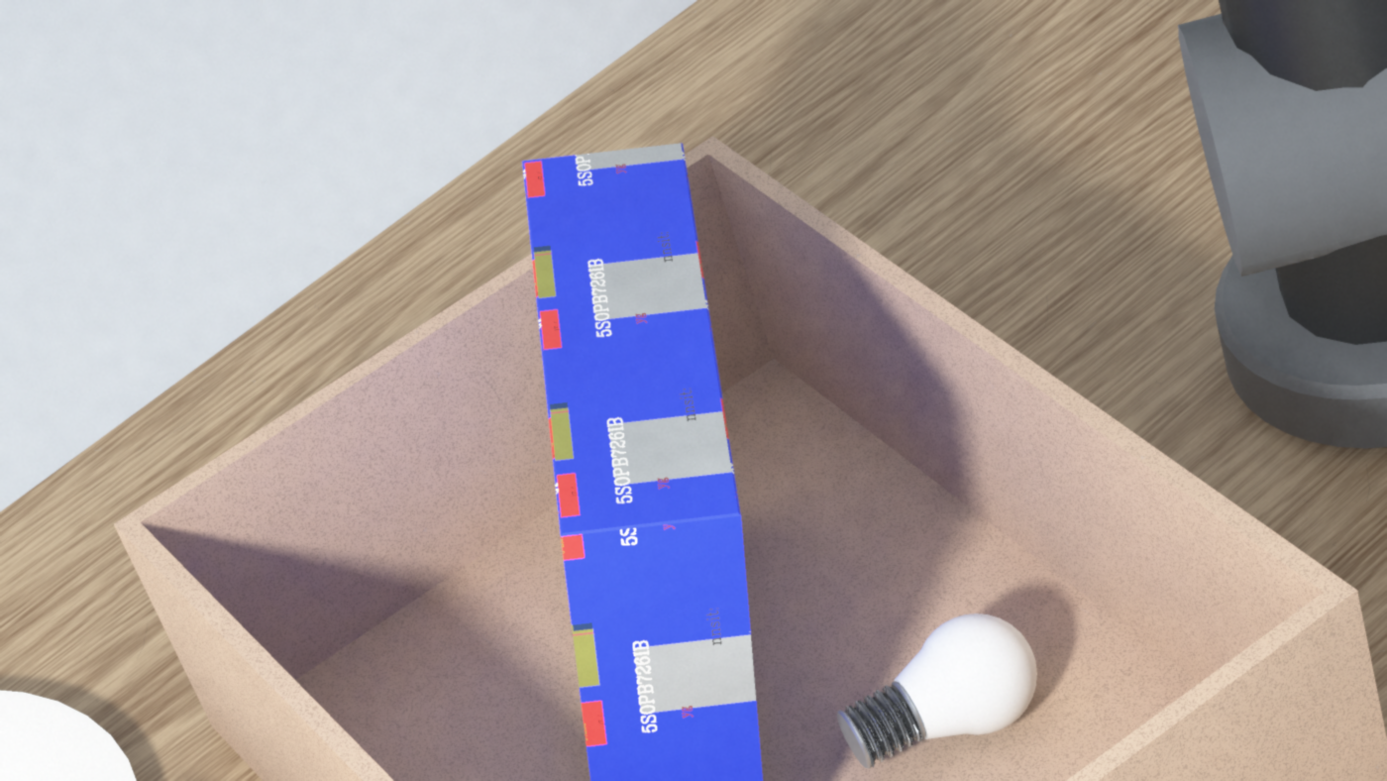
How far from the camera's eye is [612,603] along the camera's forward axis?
137.4 cm

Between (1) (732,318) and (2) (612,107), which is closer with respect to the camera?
(1) (732,318)

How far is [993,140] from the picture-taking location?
1786 mm

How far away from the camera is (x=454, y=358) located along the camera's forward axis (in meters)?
1.60

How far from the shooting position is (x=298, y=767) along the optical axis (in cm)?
151.0

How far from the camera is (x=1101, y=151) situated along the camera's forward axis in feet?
5.78

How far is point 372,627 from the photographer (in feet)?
5.40

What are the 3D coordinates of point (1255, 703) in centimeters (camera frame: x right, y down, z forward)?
(19.5, 10.8, 135.5)

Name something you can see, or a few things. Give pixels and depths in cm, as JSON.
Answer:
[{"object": "box", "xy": [642, 470], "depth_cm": 137.3}]

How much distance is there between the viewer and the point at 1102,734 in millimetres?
1498

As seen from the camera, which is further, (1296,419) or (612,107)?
(612,107)

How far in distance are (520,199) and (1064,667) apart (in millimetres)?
434

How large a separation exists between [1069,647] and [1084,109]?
1.117 feet

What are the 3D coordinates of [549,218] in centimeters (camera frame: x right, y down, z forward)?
(-5.5, -6.5, 148.7)

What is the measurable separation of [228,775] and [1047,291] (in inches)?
16.13

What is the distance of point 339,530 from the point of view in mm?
1611

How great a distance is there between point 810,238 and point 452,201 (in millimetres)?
313

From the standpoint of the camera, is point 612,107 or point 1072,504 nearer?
point 1072,504
